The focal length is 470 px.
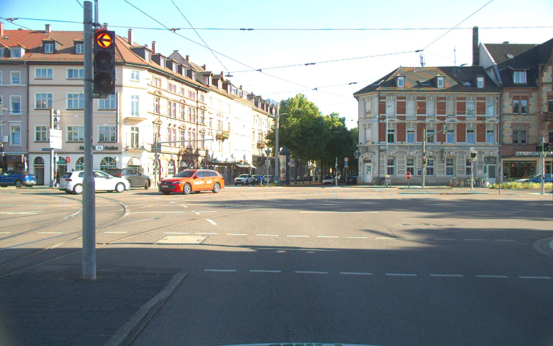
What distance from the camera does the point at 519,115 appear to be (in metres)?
58.2

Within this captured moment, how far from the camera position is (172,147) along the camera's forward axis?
6577 cm

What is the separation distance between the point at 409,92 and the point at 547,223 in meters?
45.6

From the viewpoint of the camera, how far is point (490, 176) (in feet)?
192

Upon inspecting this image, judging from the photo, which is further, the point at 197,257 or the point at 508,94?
the point at 508,94

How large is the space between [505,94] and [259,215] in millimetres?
52801

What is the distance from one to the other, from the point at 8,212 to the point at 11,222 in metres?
3.24

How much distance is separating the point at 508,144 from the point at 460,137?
6040 millimetres

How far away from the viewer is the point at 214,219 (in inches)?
535

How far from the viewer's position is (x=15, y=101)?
57.1 meters

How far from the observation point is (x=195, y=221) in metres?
13.3

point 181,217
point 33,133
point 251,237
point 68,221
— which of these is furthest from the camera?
point 33,133

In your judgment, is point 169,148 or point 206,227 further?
point 169,148

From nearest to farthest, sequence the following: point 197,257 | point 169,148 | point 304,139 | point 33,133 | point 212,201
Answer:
point 197,257, point 212,201, point 33,133, point 169,148, point 304,139

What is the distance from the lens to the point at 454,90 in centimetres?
5745

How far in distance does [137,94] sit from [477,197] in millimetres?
44576

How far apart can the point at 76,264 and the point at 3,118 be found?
2327 inches

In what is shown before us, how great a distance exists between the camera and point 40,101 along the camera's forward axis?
187ft

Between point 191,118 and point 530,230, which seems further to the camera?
point 191,118

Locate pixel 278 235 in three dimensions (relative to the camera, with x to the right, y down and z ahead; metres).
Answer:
(-0.06, 1.42, 10.69)

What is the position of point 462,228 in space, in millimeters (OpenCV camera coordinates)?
(4904, 1508, 12566)

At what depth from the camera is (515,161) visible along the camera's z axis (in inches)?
2292

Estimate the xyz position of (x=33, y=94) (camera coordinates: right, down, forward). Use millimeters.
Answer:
(-30314, -8819, 56963)
